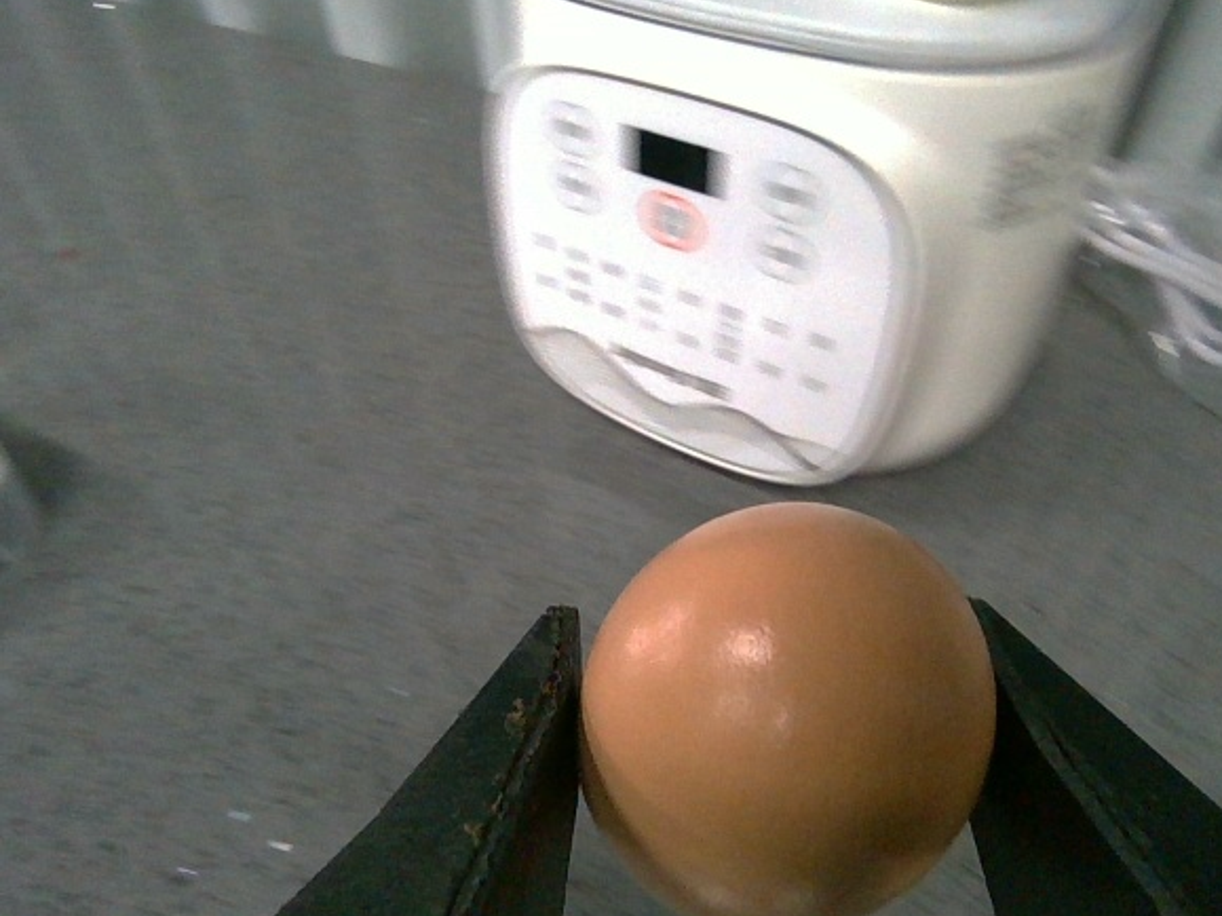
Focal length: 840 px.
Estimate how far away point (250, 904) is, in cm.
22.0
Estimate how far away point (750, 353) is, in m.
0.269
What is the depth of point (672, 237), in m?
0.258
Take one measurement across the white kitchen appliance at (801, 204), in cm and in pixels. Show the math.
True span ≈ 19.0 cm
Opposite edges: (494, 204), (1079, 204)
Span in the image = 1079 - 494 = 585 px
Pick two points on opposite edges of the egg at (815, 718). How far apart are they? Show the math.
True span ≈ 4.1 cm
Opposite edges: (583, 718), (993, 718)
Span in the image = 993 - 583 = 410 px
